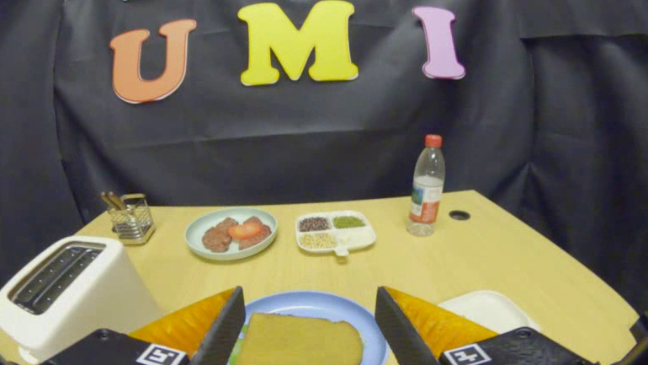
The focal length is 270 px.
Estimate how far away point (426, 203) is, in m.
0.501
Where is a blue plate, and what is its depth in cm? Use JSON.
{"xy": [316, 304], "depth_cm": 32.8}
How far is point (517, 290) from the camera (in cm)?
30.7
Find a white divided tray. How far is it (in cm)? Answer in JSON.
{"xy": [350, 238], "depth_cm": 51.2}
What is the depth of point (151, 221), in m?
0.564
